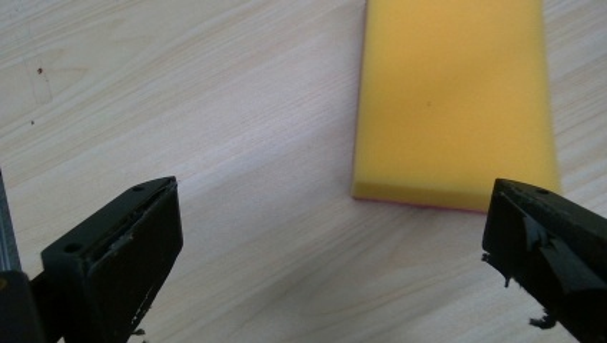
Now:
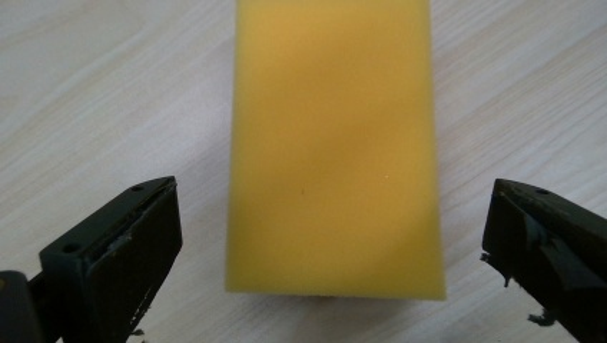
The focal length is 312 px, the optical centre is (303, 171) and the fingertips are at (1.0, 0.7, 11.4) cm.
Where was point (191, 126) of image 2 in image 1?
[304, 69]
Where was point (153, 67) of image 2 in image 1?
[275, 21]
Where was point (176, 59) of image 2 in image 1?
[296, 16]
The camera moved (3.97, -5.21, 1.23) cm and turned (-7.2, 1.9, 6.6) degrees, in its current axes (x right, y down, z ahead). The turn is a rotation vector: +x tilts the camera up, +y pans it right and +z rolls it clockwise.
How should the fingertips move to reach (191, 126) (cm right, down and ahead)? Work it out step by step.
Same point in image 1: (304, 69)
Lens distortion: small
With the camera's turn undone = (304, 69) rotated by (7.2, -1.9, -6.6) degrees = (279, 25)
Parallax in y = 25 − 126 = -101 px
Pixels from centre = 25 − 171 = -146 px
Depth = (focal length × move down − pixels from centre × move ahead) / parallax = (312 × (-5.21) − (-146) × 1.23) / (-101) = (-1625.52 − (-179.58)) / (-101) = -1445.94 / (-101) = 14.3 cm
Right of the camera = (x − centre x) × depth / focal length = (191 − 303) × 14.3 / 312 = -5.1 cm
Down from the camera = (y − centre y) × depth / focal length = (126 − 171) × 14.3 / 312 = -2.1 cm
Offset = (right, down, depth) − fingertips = (-5.1, -2.1, 14.3) − (1.0, 0.7, 11.4) = (-6.1, -2.8, 2.9) cm
Would the fingertips close on that exact spot? no
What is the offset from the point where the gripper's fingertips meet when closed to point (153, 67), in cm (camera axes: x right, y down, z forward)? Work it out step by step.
Same point in image 1: (275, 21)
Lens distortion: small
With the camera's turn undone = (275, 21) rotated by (7.2, -1.9, -6.6) degrees = (241, -26)
Parallax in y = -26 − 67 = -93 px
Pixels from centre = -26 − 171 = -197 px
Depth = (focal length × move down − pixels from centre × move ahead) / parallax = (312 × (-5.21) − (-197) × 1.23) / (-93) = (-1625.52 − (-242.31)) / (-93) = -1383.21 / (-93) = 14.9 cm
Right of the camera = (x − centre x) × depth / focal length = (153 − 303) × 14.9 / 312 = -7.2 cm
Down from the camera = (y − centre y) × depth / focal length = (67 − 171) × 14.9 / 312 = -5.0 cm
Offset = (right, down, depth) − fingertips = (-7.2, -5.0, 14.9) − (1.0, 0.7, 11.4) = (-8.2, -5.7, 3.5) cm
Would the fingertips close on that exact spot? no
